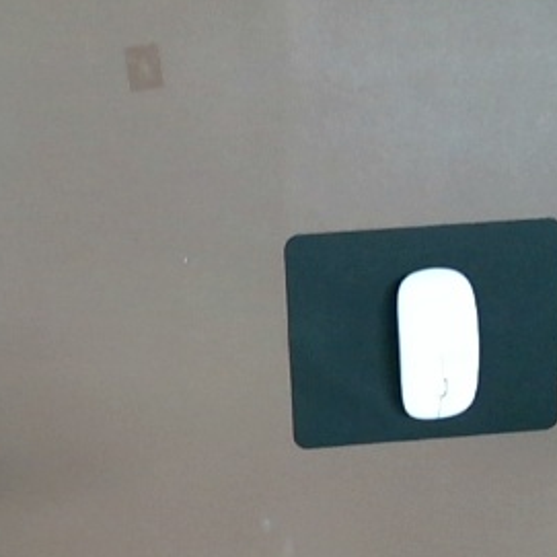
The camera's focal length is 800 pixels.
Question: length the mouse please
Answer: 0.11 meters

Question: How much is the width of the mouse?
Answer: 0.06 meters

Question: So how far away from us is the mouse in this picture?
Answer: 0.58 meters

